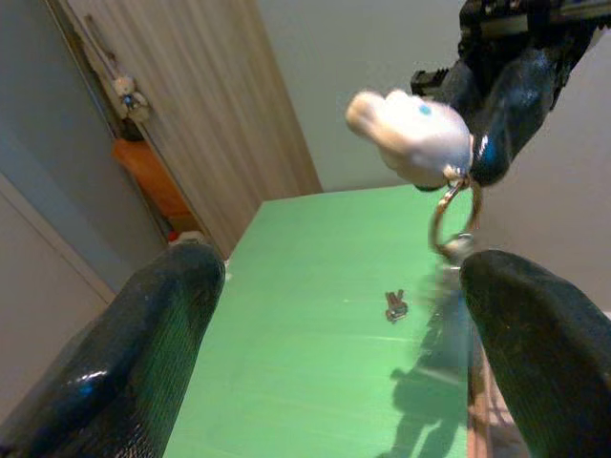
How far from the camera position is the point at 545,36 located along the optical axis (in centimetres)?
16.2

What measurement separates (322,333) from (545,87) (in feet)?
1.485

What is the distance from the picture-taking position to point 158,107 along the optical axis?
37.88 inches

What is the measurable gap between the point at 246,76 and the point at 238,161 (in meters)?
0.220

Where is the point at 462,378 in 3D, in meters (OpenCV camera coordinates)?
(0.171, 0.163, 0.427)

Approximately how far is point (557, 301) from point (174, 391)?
0.239ft

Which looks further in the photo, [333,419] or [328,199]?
[328,199]

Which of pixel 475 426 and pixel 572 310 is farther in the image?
pixel 475 426

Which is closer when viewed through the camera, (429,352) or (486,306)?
(486,306)

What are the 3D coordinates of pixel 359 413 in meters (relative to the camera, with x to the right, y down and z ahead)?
(0.058, 0.208, 0.441)

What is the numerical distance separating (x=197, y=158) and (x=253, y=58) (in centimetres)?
31.6

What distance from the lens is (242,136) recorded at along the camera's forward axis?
0.961 m

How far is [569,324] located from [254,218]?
816 mm

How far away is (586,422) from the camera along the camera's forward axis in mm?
60

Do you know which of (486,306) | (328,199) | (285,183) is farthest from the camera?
(285,183)

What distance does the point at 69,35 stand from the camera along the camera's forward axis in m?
1.027

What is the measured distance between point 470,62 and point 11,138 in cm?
112.3

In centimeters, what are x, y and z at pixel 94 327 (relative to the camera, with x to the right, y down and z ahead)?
(-3.5, 1.6, 6.2)

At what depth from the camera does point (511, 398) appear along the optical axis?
0.265 ft

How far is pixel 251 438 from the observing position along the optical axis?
18.41 inches

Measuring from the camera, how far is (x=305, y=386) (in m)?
0.493

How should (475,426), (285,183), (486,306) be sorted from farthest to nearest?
(285,183)
(475,426)
(486,306)

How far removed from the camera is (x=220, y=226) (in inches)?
45.83
